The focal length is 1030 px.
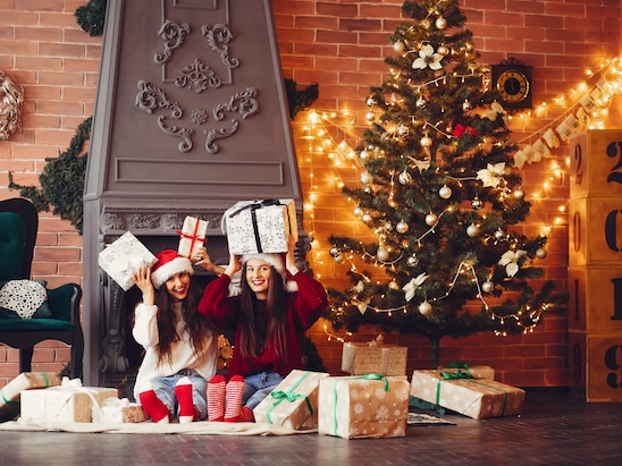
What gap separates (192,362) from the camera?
17.2ft

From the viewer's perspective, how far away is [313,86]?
6.71 metres

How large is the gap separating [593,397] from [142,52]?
134 inches

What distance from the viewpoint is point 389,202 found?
6011mm

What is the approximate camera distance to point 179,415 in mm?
4909

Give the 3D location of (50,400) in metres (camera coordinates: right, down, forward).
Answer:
(-1.24, 0.80, 4.90)

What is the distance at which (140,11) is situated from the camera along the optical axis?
612cm

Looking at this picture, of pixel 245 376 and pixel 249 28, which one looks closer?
pixel 245 376

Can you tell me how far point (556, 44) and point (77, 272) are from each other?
142 inches

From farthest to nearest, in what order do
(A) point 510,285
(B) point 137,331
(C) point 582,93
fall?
(C) point 582,93 > (A) point 510,285 > (B) point 137,331

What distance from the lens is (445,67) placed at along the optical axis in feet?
20.7

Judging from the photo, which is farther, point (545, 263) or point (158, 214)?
point (545, 263)

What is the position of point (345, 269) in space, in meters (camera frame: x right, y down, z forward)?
(0.23, 0.24, 6.76)

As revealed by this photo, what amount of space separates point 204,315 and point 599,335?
2516 mm

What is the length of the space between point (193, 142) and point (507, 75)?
233 cm

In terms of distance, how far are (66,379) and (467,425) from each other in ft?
6.53

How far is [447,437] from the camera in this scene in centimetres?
467

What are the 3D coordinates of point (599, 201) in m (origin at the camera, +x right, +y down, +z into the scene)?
(1.77, -0.19, 6.29)

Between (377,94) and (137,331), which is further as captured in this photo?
(377,94)

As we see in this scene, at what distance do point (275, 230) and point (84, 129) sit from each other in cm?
179

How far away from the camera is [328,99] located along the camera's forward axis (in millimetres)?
6804

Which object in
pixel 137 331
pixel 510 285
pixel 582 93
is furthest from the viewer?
pixel 582 93

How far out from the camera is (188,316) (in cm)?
526
